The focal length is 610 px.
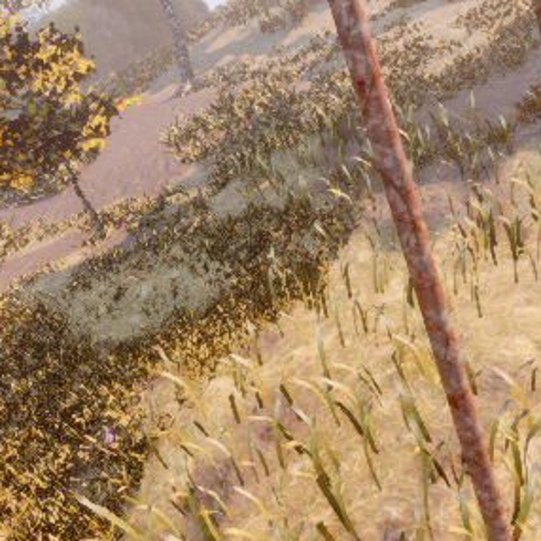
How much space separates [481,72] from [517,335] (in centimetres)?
1177

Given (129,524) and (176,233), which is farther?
(176,233)

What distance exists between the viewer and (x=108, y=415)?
35.8 ft

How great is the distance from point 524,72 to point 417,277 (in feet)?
50.2

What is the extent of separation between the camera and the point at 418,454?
7342 millimetres

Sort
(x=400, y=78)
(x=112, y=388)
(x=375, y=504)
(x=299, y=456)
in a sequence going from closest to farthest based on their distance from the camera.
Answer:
1. (x=375, y=504)
2. (x=299, y=456)
3. (x=112, y=388)
4. (x=400, y=78)

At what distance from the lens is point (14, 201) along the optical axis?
30450mm

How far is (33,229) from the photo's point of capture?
25.9m

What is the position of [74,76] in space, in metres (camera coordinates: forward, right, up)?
(18.82, -6.26, 6.14)

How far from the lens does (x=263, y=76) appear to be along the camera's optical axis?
90.0 ft

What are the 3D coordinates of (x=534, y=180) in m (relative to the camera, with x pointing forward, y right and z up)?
(11.66, 4.88, 1.67)

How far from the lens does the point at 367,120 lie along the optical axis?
3.31 m

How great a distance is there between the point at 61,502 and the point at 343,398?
512cm

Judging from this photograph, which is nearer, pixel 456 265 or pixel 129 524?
pixel 129 524

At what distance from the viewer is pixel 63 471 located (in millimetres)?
10906

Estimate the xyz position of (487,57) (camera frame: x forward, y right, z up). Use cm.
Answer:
(1895, 652, 648)

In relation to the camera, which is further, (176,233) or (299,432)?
(176,233)

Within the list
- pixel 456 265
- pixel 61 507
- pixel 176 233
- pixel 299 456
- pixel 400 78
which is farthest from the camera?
pixel 400 78

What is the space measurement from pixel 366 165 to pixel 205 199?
642cm

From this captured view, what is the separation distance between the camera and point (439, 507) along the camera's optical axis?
6.56 metres

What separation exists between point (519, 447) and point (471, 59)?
1475 cm

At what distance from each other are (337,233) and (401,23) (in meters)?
16.5

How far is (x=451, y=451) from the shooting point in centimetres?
663
